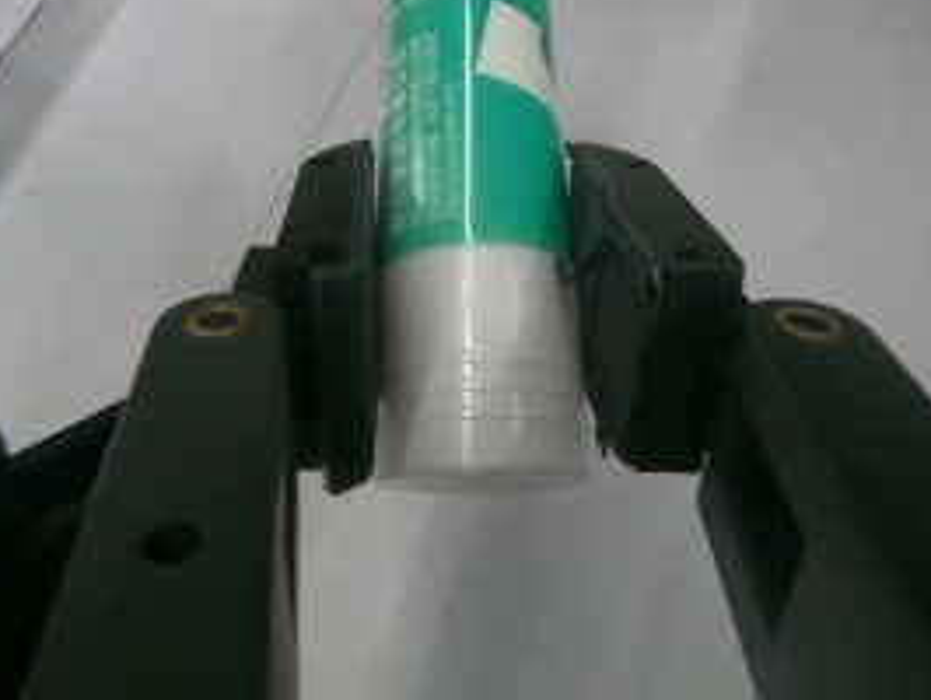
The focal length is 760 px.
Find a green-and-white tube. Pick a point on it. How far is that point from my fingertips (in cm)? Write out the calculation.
Where the fingertips would meet: at (453, 246), depth ≈ 10.8 cm
Green-and-white tube: at (484, 393), depth ≈ 7.8 cm
Forward = object depth - fingertip depth = 7.8 - 10.8 = -3.0 cm
Right of the fingertips ≈ 0.2 cm
Down from the fingertips ≈ 1.6 cm
Total distance = sqrt(forward^2 + right^2 + down^2) = sqrt((-3.0)^2 + 0.2^2 + 1.6^2) = 3.4 cm
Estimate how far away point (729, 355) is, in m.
0.08
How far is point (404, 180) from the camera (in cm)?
8.8
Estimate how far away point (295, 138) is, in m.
0.19
